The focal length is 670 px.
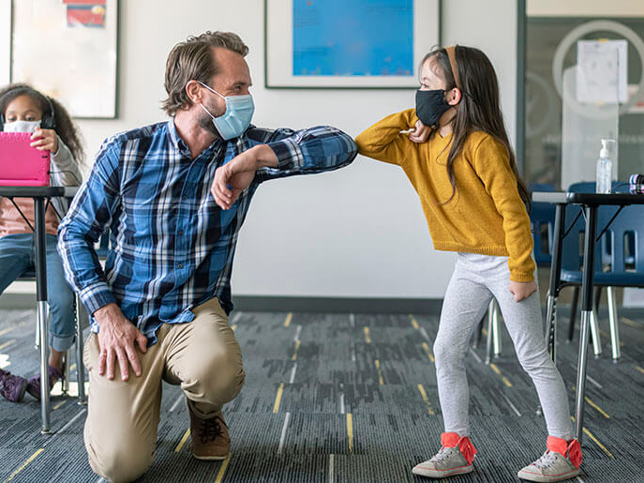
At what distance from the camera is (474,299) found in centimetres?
168

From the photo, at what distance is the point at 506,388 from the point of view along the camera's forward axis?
2.47 meters

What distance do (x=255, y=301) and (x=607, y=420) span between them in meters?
2.33

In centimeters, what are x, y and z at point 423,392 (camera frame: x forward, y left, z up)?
(242, -37, -55)

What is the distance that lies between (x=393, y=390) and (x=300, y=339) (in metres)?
0.94

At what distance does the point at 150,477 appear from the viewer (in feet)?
5.40

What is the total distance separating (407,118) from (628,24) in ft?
9.21

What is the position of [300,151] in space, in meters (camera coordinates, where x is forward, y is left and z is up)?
(1.67, 0.05, 0.22)

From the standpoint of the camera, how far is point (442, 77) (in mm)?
1672

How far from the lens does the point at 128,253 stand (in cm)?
174

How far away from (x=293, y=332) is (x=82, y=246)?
1871mm

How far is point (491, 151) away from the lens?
1.61 m

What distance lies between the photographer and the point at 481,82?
1.65 m

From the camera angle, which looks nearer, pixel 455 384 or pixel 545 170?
pixel 455 384

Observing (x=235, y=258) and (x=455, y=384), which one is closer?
(x=455, y=384)

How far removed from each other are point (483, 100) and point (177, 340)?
38.1 inches

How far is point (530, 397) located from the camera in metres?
2.36

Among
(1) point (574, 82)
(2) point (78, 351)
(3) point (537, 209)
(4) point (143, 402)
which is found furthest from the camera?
(1) point (574, 82)

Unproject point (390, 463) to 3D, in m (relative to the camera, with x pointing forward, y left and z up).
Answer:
(1.75, -0.18, -0.58)

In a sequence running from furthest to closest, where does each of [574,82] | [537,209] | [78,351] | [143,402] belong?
[574,82]
[537,209]
[78,351]
[143,402]

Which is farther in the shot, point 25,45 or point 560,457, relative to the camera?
point 25,45

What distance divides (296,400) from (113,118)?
2.42 metres

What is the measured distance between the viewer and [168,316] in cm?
171
